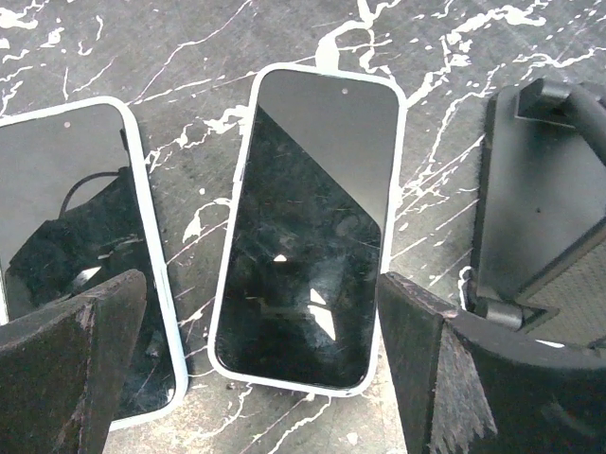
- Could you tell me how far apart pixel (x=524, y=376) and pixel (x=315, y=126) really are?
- About 0.154 m
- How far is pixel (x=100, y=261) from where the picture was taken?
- About 0.182 m
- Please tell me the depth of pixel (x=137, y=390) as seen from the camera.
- About 0.175 m
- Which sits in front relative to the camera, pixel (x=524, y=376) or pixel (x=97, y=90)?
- Pixel (x=524, y=376)
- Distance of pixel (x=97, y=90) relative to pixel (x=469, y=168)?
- About 0.194 m
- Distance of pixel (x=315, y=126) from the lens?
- About 0.199 m
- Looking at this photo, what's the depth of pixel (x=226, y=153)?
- About 0.205 m
